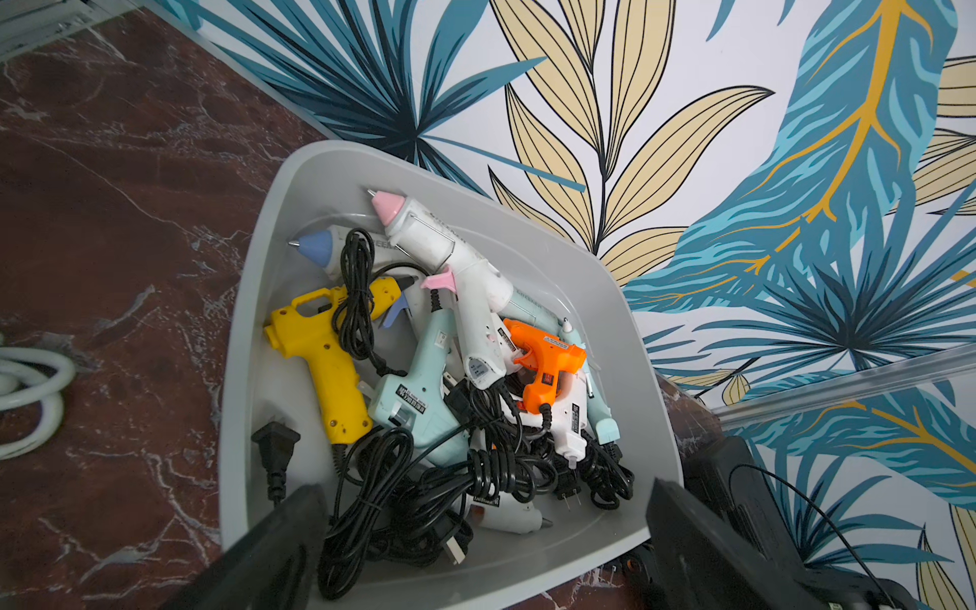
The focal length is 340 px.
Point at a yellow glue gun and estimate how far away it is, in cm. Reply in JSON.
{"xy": [300, 335], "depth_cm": 25.4}
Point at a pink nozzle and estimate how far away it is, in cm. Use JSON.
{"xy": [388, 202], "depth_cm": 30.4}
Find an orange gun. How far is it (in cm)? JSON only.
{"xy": [550, 357], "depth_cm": 36.1}
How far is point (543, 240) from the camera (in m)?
0.451
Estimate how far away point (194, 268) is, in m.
0.259
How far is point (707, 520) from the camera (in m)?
0.076
